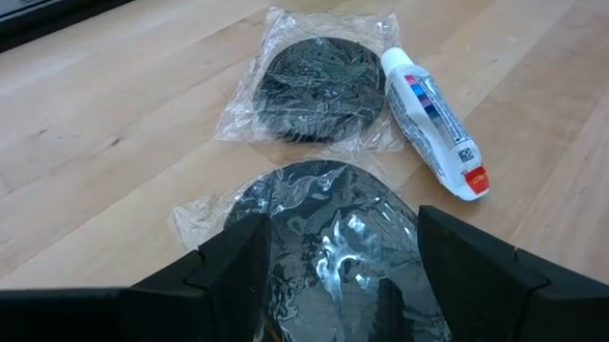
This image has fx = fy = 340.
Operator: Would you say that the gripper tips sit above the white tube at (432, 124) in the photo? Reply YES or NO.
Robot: NO.
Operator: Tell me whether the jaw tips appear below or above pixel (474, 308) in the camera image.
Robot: The jaw tips appear above pixel (474, 308) in the camera image.
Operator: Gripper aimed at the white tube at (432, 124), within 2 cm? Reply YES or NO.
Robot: NO.
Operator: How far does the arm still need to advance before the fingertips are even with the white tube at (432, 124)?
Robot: 43 mm or so.
